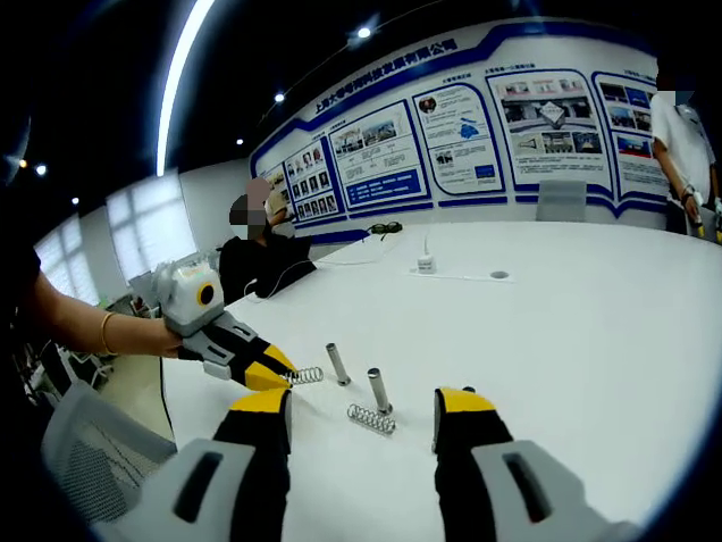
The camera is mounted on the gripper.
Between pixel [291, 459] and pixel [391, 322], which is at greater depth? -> pixel [391, 322]
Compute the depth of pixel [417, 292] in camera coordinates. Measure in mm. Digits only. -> 468
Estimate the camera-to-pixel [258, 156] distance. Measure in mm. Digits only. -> 3984
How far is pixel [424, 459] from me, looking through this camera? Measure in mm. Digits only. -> 151
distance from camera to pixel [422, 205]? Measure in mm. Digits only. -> 2365
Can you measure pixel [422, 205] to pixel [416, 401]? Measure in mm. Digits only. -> 2372
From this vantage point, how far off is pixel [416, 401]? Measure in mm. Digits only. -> 219
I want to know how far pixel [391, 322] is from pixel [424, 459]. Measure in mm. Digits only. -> 247
